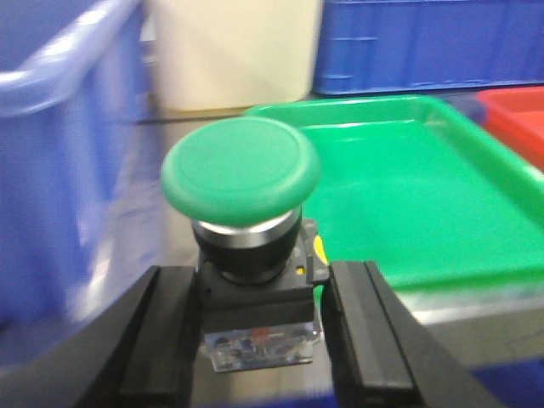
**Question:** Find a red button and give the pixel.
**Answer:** No red button in this image

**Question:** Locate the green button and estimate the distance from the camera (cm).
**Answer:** (240, 170), 9.2 cm

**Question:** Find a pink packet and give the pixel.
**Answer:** No pink packet in this image

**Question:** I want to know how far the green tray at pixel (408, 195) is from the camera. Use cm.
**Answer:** 40.9 cm

